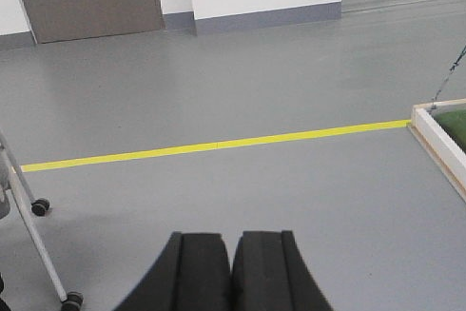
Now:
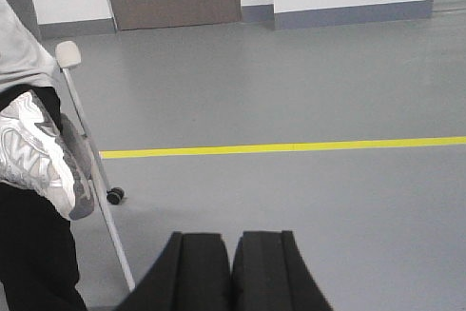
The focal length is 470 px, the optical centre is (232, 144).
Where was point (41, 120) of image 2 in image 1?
out of view
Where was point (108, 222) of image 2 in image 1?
[33, 232]
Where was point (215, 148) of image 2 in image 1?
[142, 153]
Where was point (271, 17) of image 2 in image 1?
[192, 24]
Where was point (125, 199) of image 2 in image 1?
[50, 209]
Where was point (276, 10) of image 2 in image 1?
[196, 17]
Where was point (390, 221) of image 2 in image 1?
[307, 204]
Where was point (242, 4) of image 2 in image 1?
[164, 12]
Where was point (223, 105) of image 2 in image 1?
[148, 110]
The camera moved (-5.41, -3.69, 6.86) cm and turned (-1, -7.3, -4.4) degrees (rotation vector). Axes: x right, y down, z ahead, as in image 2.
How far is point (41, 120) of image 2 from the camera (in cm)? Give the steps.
Match in image 1: out of view, so can't triangulate
Depth ≈ 88.6 cm
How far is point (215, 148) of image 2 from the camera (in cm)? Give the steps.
Match in image 1: (142, 153)
Lens distortion: small
With the camera's turn undone = (142, 153) rotated by (1, 7.3, 4.4) degrees = (203, 140)
Parallax in x = 203 - 215 = -12 px
Pixels from centre = 203 - 232 = -29 px
Depth = (focal length · move right - pixels from centre · move ahead) / parallax = (470 · (-5.41) - (-29) · 6.86) / (-12) = (-2542.7 - (-198.94)) / (-12) = -2343.76 / (-12) = 195.3 cm
